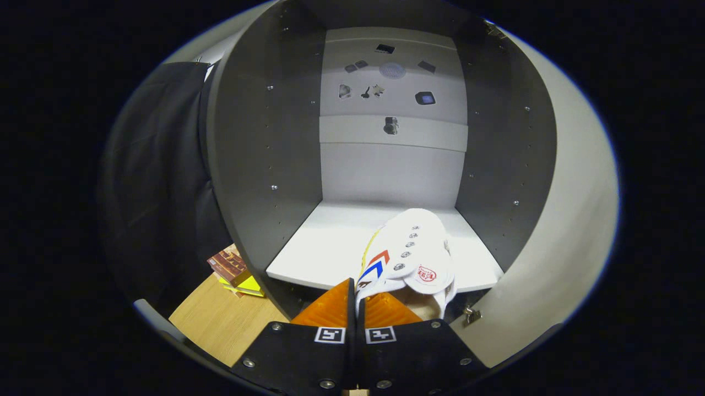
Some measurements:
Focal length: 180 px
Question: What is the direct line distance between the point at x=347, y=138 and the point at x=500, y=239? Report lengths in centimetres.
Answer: 38.4

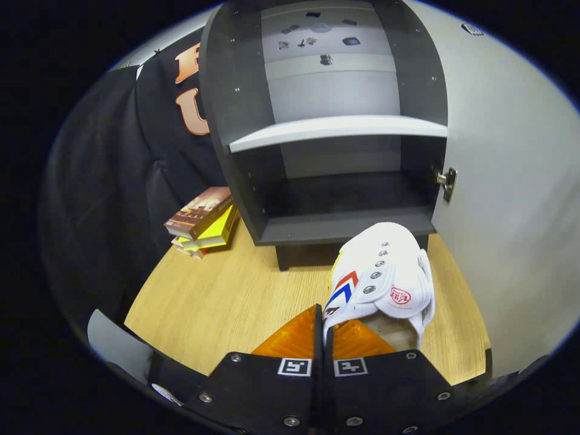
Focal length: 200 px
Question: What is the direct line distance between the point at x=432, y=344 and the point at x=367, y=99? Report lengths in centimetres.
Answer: 64.0

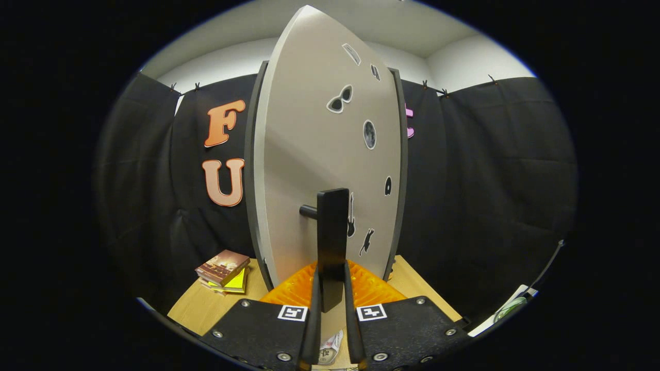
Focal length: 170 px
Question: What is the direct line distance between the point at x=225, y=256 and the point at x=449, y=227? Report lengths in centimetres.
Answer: 140.5

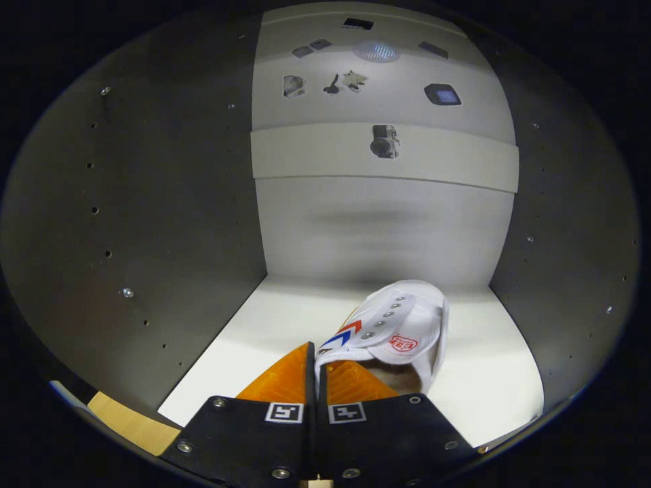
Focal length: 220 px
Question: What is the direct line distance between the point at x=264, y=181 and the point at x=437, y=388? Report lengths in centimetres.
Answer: 32.0

